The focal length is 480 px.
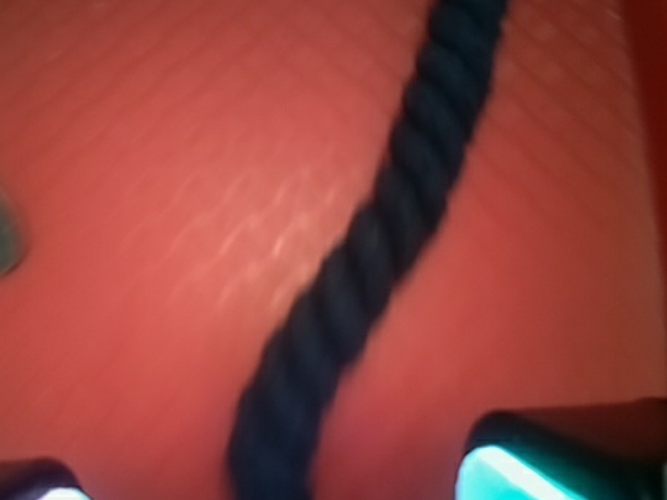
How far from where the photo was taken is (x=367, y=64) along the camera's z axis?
0.12m

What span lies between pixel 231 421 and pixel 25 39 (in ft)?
0.36

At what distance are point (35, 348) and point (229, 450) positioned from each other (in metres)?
0.05

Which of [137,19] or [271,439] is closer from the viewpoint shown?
[271,439]

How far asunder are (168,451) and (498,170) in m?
0.10

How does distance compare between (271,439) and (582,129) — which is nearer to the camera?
(271,439)

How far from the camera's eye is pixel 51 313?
10.1 centimetres

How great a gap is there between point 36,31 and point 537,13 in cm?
12.7

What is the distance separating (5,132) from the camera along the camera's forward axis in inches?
4.28

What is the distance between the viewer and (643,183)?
120 millimetres

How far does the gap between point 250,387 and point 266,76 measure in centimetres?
7.4

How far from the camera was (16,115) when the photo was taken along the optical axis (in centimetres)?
11.0

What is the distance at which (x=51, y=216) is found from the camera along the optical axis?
0.10m

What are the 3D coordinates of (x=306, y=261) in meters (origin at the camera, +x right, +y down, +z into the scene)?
(-0.006, 0.003, 0.109)

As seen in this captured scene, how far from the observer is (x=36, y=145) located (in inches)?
4.28

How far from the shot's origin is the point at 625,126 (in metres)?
0.12

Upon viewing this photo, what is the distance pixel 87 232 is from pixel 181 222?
0.02 m

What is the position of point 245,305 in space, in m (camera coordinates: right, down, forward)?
(-0.019, 0.012, 0.106)

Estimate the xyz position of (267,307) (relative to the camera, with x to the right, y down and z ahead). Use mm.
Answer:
(-15, 13, 106)

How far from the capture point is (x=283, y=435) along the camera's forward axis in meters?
0.10
